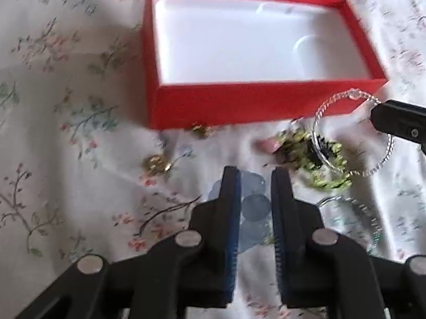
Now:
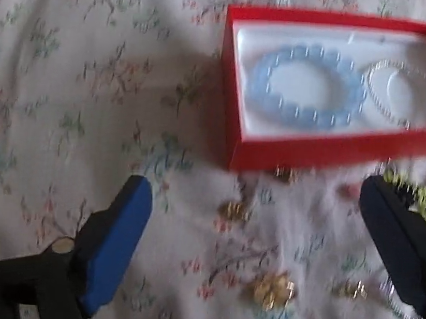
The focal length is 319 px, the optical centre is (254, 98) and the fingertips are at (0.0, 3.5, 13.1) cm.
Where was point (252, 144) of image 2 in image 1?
[170, 90]
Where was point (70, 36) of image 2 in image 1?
[6, 13]
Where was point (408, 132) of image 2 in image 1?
[315, 82]
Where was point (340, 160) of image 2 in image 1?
[254, 117]
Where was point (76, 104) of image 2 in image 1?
[11, 74]
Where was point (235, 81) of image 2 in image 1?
[153, 41]
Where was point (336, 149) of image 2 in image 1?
[248, 102]
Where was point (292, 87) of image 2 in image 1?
[207, 48]
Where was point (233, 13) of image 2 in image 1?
out of view
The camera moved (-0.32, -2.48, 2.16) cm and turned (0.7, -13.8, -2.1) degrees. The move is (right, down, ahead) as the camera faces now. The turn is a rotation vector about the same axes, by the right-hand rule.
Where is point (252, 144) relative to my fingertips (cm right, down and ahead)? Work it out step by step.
Same point in image 1: (170, 90)
Lens distortion: small
Corrected for the turn = (170, 90) rotated by (-0.7, 13.8, 2.1) degrees = (249, 93)
Disparity in y = 93 − 144 = -51 px
Pixels from centre = 93 − 98 = -5 px
Depth = (focal length × move down − pixels from centre × move ahead) ÷ disparity = (319 × (-2.48) − (-5) × 2.16) ÷ (-51) = (-791.12 − (-10.8)) ÷ (-51) = -780.32 ÷ (-51) = 15.3 cm
Right of the camera = (x − centre x) × depth ÷ focal length = (252 − 254) × 15.3 ÷ 319 = -0.1 cm
Down from the camera = (y − centre y) × depth ÷ focal length = (144 − 98) × 15.3 ÷ 319 = 2.2 cm
From the fingertips = (right, down, depth) − fingertips = (-0.1, 2.2, 15.3) − (0.0, 3.5, 13.1) = (-0.1, -1.3, 2.2) cm
If I closed now, would that point be between the fingertips? no
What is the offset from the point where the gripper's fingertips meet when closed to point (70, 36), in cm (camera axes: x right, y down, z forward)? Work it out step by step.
Same point in image 1: (6, 13)
Lens distortion: too large to triangulate
Estimated depth ≈ 22.4 cm
Right of the camera ≈ -14.8 cm
Down from the camera ≈ -5.0 cm
From the fingertips = (right, down, depth) − fingertips = (-14.8, -5.0, 22.4) − (0.0, 3.5, 13.1) = (-14.8, -8.5, 9.3) cm
If I closed now, would that point be between the fingertips? no
